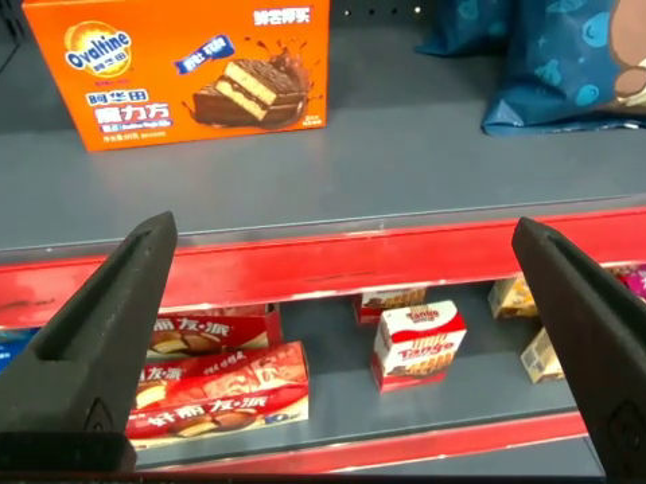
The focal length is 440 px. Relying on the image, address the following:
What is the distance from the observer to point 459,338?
0.58 metres

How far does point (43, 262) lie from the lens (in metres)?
0.26

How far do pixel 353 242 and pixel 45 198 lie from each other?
0.21 m

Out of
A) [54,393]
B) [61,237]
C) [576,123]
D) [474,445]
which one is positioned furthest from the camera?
[474,445]

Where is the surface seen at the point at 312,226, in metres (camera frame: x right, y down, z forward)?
(-0.006, -0.010, 0.282)

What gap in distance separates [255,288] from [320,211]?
2.61 inches

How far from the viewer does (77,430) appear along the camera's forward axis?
6.8 cm

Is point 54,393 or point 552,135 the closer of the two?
point 54,393

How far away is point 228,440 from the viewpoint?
583 millimetres

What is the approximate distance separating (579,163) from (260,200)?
0.24 m

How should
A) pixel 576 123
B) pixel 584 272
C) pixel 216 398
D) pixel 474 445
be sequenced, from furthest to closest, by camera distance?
pixel 474 445 → pixel 216 398 → pixel 576 123 → pixel 584 272

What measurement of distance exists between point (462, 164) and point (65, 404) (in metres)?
0.31

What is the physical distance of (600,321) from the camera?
0.280 ft

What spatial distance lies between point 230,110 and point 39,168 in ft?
0.46

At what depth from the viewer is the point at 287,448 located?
0.59m

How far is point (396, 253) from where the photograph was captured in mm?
283

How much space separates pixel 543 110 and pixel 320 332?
1.500 feet

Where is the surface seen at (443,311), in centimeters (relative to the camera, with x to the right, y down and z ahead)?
(15.9, 9.1, 57.9)

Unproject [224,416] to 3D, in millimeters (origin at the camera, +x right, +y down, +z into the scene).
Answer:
(-123, 218, 549)

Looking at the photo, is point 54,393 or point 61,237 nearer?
point 54,393

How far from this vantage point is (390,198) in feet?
0.99

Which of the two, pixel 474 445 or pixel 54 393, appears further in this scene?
pixel 474 445

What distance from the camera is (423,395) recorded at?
64.0 cm
